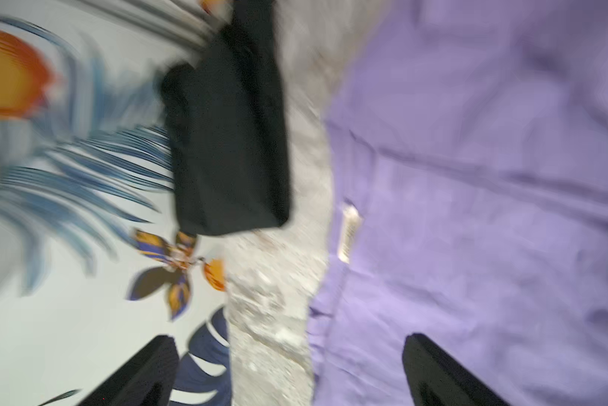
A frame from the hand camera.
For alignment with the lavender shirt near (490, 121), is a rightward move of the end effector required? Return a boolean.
true

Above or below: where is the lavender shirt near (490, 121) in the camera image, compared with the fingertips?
In the camera image, the lavender shirt near (490, 121) is above the fingertips.

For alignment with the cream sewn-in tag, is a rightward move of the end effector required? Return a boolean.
true

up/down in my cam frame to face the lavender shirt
Go up to aim at the lavender shirt.

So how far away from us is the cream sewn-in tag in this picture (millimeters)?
The camera is 218 millimetres from the cream sewn-in tag.

